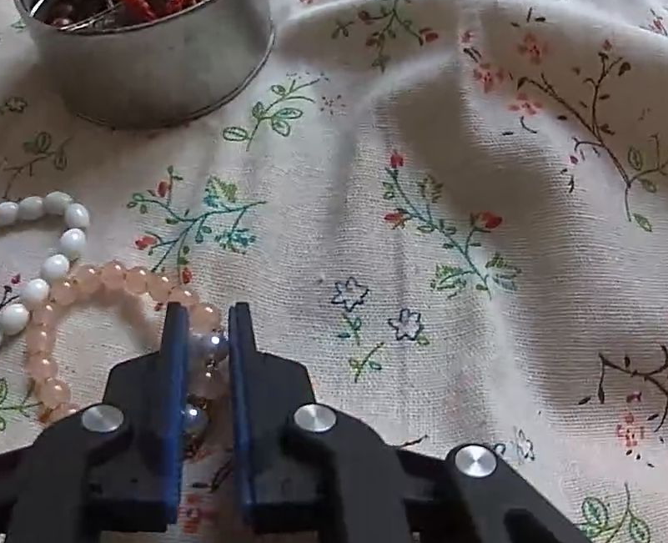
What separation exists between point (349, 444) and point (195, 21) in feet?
0.421

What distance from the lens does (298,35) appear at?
0.183 meters

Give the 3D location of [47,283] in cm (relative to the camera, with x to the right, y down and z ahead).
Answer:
(-8.3, 0.5, 13.4)

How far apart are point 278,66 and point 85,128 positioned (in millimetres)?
77

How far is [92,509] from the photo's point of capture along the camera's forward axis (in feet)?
0.203

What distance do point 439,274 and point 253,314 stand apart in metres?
0.052

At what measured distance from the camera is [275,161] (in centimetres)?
15.7

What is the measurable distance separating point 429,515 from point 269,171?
11.2cm

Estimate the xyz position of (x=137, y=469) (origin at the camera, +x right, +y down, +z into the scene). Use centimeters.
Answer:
(-2.8, 3.1, 7.0)

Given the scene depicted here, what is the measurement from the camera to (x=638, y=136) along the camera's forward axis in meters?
0.141

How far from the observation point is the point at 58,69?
15.2 cm

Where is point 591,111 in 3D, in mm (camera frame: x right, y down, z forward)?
(85, -46, 144)

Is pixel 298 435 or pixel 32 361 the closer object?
pixel 298 435

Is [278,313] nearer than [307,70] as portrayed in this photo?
Yes

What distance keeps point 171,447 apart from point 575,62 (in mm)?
152

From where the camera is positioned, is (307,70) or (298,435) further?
(307,70)

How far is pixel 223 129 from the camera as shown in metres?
0.167

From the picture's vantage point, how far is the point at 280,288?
0.139 m

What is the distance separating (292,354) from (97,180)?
9.0 cm

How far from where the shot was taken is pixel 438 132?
15.0 cm

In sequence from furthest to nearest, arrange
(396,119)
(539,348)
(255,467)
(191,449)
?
(396,119), (539,348), (191,449), (255,467)

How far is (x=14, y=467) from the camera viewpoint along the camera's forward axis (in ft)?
0.217

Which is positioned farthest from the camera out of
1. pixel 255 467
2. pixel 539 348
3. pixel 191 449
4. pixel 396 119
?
pixel 396 119
